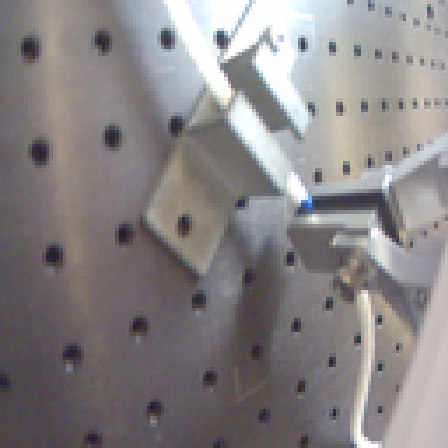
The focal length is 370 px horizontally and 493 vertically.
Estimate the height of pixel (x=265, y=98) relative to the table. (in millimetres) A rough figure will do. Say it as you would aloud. twenty-two millimetres
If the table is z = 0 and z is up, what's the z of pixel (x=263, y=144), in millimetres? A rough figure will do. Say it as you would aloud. twenty-nine millimetres
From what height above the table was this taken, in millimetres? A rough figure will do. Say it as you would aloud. one hundred sixteen millimetres
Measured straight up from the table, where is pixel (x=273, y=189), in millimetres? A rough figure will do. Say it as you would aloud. twenty-six millimetres
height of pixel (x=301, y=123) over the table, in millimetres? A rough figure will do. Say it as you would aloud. twenty-eight millimetres
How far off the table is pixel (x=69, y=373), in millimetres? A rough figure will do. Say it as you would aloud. zero millimetres
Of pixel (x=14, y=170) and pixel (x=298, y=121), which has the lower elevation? pixel (x=14, y=170)
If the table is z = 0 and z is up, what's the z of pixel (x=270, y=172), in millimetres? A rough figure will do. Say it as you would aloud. twenty-nine millimetres
